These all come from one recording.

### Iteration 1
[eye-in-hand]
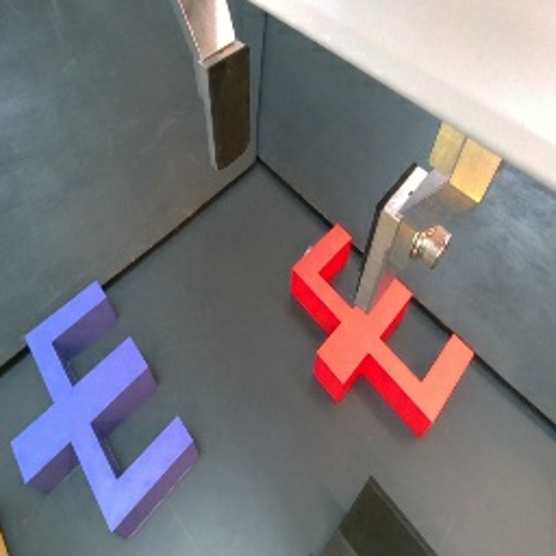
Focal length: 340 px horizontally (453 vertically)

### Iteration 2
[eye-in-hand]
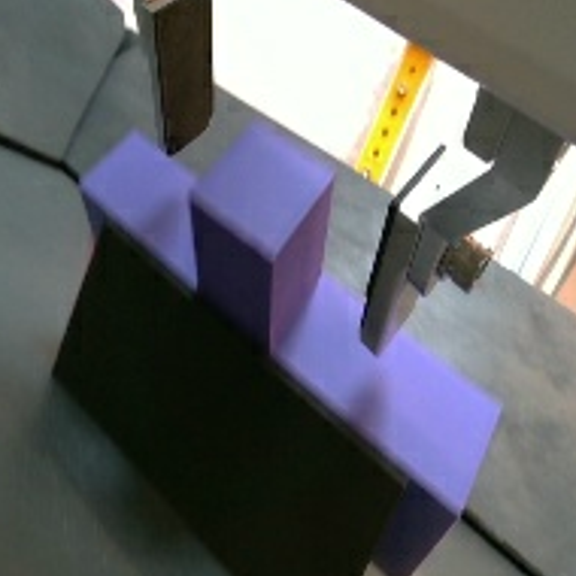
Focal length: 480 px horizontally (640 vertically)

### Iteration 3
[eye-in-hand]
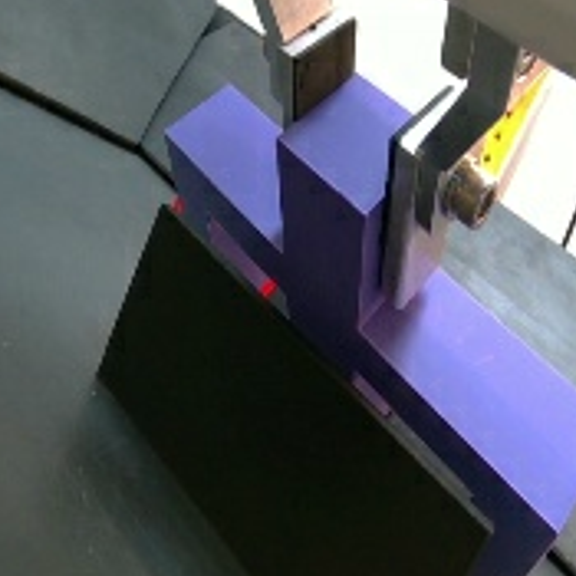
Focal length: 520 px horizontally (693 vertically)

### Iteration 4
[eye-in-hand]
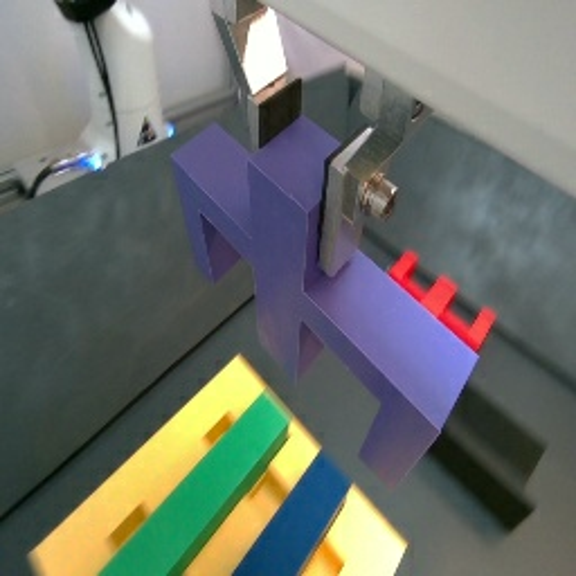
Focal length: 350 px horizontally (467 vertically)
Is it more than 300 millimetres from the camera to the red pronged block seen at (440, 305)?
Yep.

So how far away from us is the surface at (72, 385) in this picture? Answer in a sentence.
The surface at (72, 385) sits about 389 millimetres away.

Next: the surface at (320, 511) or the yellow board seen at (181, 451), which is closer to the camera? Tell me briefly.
The surface at (320, 511), I think.

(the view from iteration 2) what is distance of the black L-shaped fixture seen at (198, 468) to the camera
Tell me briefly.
Around 148 millimetres.

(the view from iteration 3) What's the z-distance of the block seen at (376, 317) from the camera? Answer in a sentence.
The depth is 145 millimetres.

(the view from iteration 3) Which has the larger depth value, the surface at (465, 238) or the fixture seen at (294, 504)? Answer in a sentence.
That's the surface at (465, 238).

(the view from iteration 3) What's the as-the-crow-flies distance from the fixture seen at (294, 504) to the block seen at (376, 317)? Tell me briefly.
45 millimetres or so.

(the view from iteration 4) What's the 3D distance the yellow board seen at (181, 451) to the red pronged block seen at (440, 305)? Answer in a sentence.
I get 405 millimetres.

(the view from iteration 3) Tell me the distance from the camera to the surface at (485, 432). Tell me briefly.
Approximately 126 millimetres.

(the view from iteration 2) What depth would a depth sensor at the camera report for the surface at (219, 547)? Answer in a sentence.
The surface at (219, 547) sits about 144 millimetres away.

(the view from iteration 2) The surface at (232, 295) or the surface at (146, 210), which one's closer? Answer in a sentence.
The surface at (232, 295) is in front.

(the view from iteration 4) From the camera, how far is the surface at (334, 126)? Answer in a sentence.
The depth is 683 millimetres.

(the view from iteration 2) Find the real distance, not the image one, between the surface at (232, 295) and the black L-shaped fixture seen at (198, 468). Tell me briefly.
43 millimetres

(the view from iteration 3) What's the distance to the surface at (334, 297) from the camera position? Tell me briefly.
Roughly 145 millimetres from the viewpoint.

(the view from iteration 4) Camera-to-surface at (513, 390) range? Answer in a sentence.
That's 500 millimetres.

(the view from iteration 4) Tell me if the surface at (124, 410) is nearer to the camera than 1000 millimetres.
Yep.

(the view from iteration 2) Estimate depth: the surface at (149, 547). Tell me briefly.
Somewhere near 130 millimetres.

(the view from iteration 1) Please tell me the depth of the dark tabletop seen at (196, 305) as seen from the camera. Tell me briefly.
Around 343 millimetres.

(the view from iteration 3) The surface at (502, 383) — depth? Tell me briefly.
133 millimetres from the camera.

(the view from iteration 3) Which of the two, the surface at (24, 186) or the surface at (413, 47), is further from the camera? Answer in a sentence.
The surface at (413, 47) is the more distant one.

